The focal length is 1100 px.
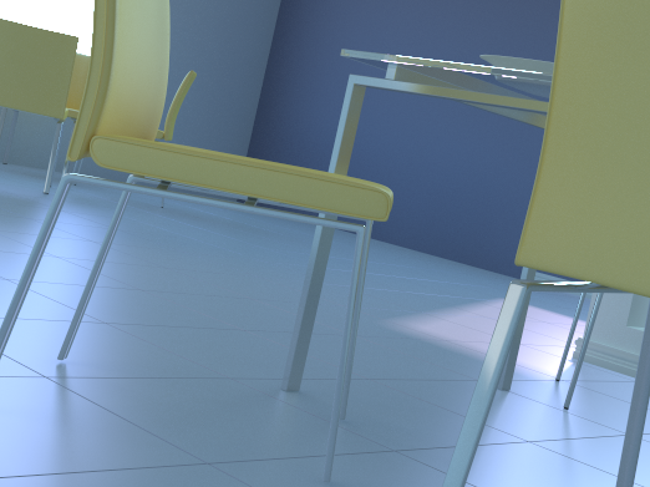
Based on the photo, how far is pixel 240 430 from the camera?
160cm

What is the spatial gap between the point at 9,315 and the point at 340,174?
540 millimetres

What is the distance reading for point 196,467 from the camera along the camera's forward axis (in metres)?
1.38

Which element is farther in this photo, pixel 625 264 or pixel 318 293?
pixel 318 293

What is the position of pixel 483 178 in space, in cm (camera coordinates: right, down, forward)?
(90, -37, 619)

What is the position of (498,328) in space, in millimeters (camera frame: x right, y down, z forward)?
(193, 94, 1221)

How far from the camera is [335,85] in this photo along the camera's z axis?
7111mm

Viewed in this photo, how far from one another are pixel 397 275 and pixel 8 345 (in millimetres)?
2864

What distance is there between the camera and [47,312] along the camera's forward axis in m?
2.20

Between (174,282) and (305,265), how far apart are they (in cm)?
123

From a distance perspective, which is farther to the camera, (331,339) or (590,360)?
(590,360)

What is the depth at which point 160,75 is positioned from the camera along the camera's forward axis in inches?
67.5

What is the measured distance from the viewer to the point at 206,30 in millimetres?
7203

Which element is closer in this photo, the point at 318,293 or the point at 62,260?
the point at 318,293

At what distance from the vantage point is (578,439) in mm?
2016

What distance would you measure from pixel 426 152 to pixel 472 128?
356 millimetres

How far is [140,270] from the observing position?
307 cm

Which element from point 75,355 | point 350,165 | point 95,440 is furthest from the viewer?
point 350,165

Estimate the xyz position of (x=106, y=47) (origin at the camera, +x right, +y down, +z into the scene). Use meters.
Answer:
(-0.27, -0.25, 1.42)

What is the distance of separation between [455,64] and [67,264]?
1.53m

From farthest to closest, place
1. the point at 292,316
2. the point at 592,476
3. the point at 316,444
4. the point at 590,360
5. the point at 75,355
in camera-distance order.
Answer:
1. the point at 590,360
2. the point at 292,316
3. the point at 75,355
4. the point at 592,476
5. the point at 316,444

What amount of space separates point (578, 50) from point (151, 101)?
76cm

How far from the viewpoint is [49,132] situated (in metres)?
6.61
